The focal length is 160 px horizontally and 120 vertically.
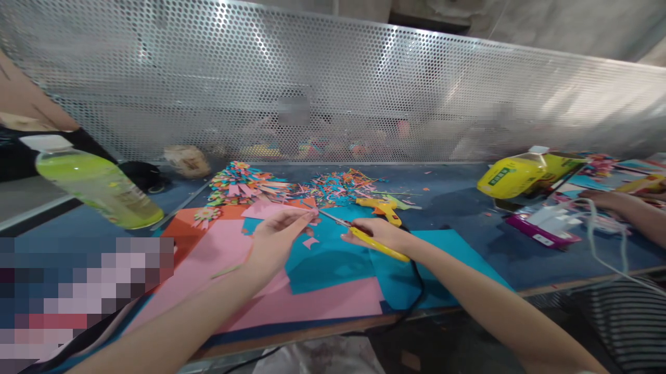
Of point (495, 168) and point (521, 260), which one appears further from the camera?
point (495, 168)

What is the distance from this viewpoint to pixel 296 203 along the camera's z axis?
1.346 feet

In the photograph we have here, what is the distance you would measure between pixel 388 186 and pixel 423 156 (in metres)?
0.407

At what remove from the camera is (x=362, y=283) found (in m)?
0.248

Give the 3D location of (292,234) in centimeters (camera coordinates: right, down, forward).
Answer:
(-5.9, 8.2, 21.8)

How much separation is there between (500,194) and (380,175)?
1.234ft

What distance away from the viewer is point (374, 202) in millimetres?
411

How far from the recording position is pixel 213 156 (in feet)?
1.964

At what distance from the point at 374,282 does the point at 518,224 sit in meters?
0.417

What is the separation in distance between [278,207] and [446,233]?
0.388 m

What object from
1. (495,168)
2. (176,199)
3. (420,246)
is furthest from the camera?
(495,168)

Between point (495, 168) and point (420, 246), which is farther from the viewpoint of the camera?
point (495, 168)

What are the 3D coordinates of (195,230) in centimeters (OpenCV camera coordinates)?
(-27.7, 11.2, 32.1)

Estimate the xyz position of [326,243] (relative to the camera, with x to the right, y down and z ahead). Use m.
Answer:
(-0.018, 0.139, 0.308)

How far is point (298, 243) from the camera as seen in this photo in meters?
0.306

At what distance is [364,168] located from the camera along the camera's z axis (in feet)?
2.150

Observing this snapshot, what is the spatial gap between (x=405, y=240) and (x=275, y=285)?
0.677 feet

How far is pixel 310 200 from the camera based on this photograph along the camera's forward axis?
431 mm

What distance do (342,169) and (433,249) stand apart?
0.465m

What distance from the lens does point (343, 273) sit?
255mm

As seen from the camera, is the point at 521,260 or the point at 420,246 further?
the point at 521,260

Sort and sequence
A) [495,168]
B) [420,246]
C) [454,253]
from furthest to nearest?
[495,168] > [454,253] > [420,246]

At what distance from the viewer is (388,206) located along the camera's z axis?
0.407 m
